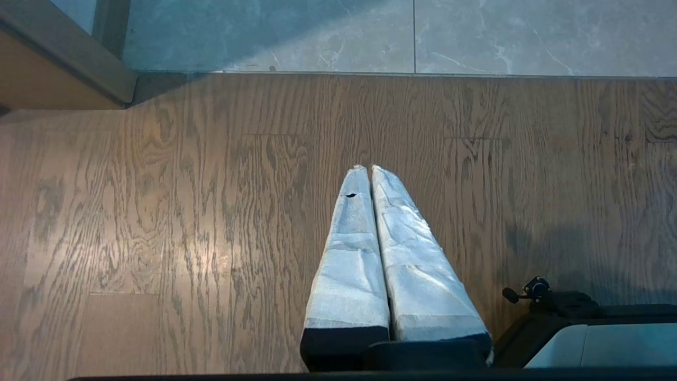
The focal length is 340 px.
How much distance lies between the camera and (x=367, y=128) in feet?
2.22

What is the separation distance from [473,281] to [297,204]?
353 millimetres

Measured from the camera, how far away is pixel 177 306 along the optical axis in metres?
0.62

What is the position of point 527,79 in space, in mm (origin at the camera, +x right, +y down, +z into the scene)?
(382, -238, 686)

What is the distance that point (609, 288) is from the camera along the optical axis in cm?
61.8

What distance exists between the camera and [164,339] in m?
0.61

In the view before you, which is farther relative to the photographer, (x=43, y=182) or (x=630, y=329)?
(x=43, y=182)

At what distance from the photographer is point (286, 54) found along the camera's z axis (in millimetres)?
706

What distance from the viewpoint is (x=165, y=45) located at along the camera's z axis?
0.71 meters

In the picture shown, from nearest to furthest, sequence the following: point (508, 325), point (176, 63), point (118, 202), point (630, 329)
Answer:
1. point (630, 329)
2. point (508, 325)
3. point (118, 202)
4. point (176, 63)

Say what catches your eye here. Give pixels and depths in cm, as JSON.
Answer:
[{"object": "plank floor", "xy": [158, 211], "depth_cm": 65.2}]

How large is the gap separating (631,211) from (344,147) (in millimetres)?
554

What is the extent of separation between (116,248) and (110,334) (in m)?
0.15

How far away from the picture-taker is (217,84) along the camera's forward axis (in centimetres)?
69.7

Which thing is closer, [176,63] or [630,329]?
[630,329]

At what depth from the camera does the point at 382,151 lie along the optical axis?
66.8 centimetres

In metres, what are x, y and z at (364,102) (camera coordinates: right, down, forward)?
(0.053, -0.188, 0.685)

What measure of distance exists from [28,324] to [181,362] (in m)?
0.29
